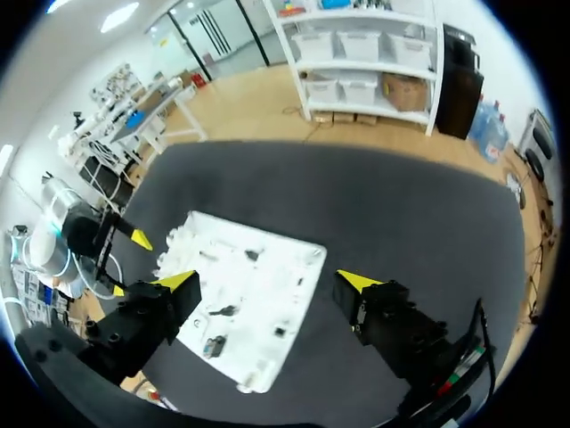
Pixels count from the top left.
Give the pixel coordinates of any board.

<268, 258>

how far apart the spot at pixel <217, 275> and the spot at pixel <297, 366>
Give it in centimetres. Digits only.

19.6

Verify: the spot at pixel <185, 155> has smaller depth from the camera than the spot at pixel <387, 139>. Write 1 for yes and 0 for no.

1

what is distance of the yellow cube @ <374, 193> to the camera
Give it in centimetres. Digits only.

No yellow cube visible.

